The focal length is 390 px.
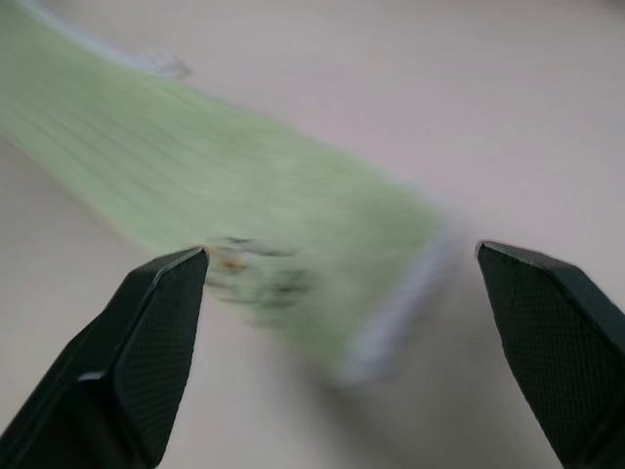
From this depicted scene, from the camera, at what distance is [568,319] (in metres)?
0.066

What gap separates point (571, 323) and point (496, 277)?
2.7 centimetres

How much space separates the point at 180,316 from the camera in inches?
3.13

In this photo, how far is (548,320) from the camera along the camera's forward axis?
0.235 ft

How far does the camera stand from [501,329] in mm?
90

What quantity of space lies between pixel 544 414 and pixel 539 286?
0.024 meters

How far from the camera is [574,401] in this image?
6.5 cm

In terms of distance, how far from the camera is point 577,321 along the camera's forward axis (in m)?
0.064

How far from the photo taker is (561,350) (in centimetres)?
6.8

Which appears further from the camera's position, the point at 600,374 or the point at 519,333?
the point at 519,333

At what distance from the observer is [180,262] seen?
82mm

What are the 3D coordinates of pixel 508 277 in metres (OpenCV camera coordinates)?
(0.045, 0.010, 0.087)

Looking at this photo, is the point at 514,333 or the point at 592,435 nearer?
the point at 592,435

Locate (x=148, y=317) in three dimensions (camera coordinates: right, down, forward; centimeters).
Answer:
(-2.7, 1.4, 6.5)

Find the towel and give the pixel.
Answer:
(243,185)

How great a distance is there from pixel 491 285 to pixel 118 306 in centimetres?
8.3

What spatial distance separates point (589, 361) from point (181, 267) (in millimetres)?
76
